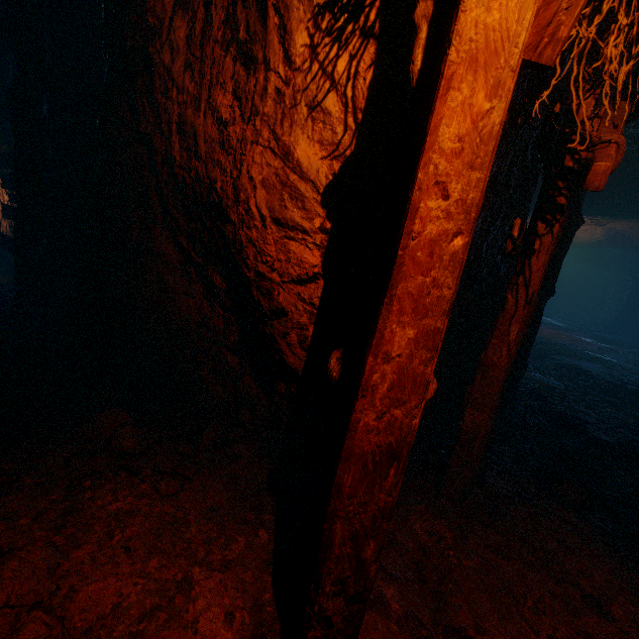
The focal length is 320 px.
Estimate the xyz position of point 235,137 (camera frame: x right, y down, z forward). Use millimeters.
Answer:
(-605, -1312, 2332)

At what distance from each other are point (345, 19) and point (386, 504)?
7.70 ft

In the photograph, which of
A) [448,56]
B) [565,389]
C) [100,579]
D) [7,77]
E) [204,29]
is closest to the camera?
[448,56]

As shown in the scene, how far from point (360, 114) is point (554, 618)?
10.5 ft

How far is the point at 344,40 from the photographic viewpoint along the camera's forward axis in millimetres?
1759

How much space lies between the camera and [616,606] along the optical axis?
2.10 meters

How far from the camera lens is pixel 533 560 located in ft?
7.57

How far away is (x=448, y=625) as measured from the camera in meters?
1.91

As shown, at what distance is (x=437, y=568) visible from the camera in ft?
7.35

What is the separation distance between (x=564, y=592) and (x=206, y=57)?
15.0 ft

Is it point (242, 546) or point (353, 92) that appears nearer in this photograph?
point (353, 92)

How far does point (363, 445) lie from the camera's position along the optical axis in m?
1.11

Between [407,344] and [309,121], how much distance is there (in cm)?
159

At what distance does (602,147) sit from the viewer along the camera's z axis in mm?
2215

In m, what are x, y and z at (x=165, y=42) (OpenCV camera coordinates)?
(-1.30, -2.33, 2.72)

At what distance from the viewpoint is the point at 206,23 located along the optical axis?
8.13 feet

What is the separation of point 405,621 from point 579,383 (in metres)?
7.88

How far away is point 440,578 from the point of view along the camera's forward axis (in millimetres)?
2183

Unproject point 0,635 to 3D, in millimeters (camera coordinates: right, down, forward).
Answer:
(-1311, 1300, 1327)

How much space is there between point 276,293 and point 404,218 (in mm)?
1427

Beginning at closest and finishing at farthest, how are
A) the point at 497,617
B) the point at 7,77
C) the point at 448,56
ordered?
the point at 448,56
the point at 497,617
the point at 7,77

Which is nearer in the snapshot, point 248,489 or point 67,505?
point 67,505

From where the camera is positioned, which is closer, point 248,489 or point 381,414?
point 381,414
